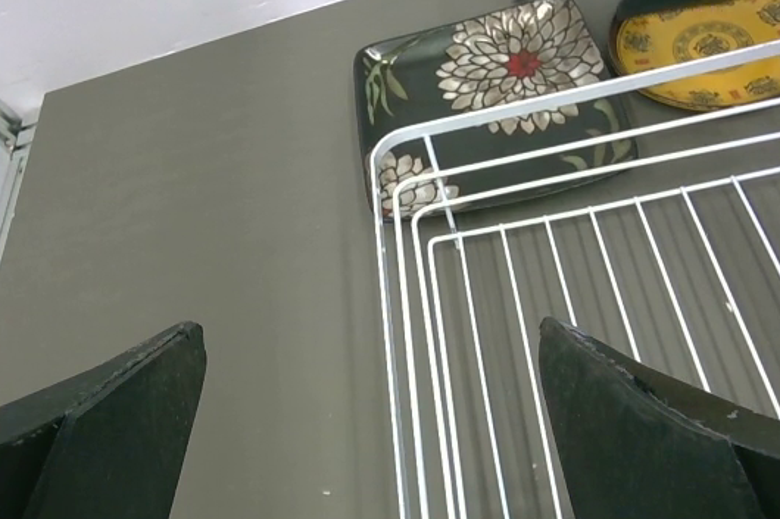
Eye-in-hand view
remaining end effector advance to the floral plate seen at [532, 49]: 0.368 m
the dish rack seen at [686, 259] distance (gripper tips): 0.305 m
